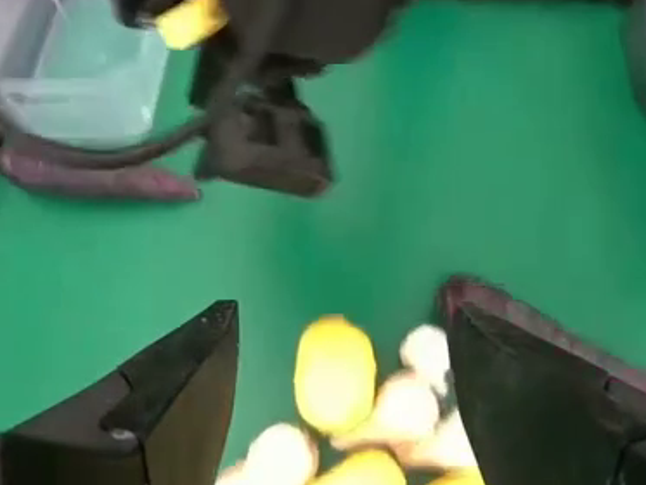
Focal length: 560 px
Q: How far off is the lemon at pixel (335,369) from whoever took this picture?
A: 343 mm
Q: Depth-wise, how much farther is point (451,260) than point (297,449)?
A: 81 mm
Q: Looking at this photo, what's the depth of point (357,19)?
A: 174 mm
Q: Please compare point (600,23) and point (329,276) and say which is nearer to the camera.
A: point (329,276)
